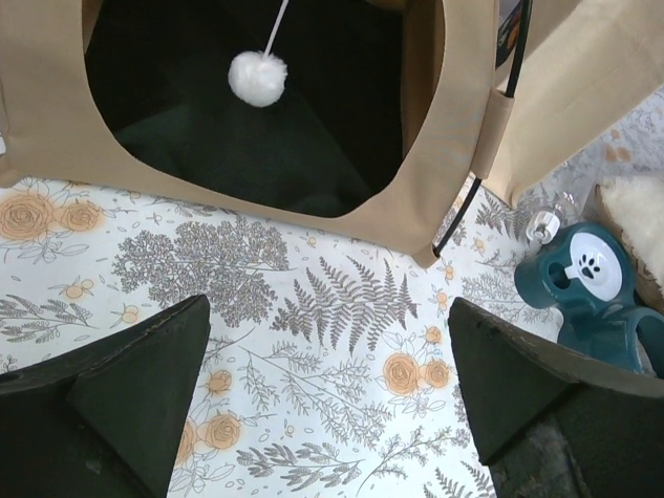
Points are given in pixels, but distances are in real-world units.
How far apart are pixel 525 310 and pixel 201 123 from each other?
0.419 m

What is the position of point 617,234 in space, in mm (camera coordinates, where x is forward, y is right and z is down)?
(524, 370, -19)

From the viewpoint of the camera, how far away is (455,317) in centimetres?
14.2

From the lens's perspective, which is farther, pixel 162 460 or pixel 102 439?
pixel 162 460

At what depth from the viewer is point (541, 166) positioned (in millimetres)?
482

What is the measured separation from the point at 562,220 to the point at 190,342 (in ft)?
1.851

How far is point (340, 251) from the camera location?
1.395 feet

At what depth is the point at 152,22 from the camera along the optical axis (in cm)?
43.0

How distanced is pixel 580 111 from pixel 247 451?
45.9 cm

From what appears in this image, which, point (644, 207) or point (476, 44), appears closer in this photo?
point (476, 44)

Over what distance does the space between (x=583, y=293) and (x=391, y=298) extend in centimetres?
23.4

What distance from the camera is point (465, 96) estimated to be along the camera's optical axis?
289 mm

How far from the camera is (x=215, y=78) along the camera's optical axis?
17.20 inches

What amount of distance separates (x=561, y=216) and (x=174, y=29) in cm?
53.5

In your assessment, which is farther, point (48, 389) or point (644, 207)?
point (644, 207)

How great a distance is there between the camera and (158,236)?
36.9cm

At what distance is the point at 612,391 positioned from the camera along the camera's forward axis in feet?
0.210

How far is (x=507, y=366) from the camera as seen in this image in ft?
0.322

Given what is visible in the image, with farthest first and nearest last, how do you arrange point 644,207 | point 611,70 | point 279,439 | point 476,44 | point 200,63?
point 644,207 → point 200,63 → point 611,70 → point 279,439 → point 476,44

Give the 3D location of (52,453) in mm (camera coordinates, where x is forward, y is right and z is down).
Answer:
(67, -47, 34)

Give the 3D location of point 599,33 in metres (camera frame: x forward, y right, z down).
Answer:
(0.369, 0.243, -0.196)

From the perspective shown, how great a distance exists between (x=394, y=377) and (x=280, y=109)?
1.017ft

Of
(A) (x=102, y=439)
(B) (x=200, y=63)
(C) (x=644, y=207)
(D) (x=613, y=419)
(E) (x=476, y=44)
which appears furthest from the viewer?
(C) (x=644, y=207)
